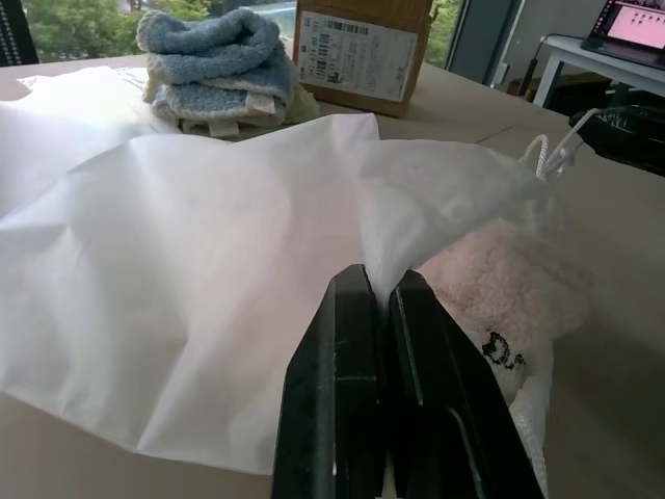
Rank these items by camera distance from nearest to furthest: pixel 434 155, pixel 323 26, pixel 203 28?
pixel 434 155 < pixel 203 28 < pixel 323 26

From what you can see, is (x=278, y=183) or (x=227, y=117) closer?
(x=278, y=183)

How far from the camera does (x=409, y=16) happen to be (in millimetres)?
406

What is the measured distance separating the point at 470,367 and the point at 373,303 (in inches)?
0.80

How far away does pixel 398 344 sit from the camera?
6.7 centimetres

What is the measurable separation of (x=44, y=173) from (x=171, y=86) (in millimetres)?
126

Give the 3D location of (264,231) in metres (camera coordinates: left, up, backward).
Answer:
(0.021, 0.006, -0.124)

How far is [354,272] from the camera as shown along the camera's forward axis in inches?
3.24

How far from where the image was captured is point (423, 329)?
6.9 cm

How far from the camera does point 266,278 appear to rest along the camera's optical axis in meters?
0.115

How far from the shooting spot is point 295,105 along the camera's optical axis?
38.1 cm

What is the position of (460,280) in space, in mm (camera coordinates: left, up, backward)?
(-41, -9, -134)

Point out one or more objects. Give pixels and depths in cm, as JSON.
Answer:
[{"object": "towel", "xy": [504, 300], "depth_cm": 13.6}]

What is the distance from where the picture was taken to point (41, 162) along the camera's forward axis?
0.907ft

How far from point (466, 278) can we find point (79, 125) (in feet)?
1.111

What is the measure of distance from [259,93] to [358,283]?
0.305 metres

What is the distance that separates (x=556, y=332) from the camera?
0.469 ft
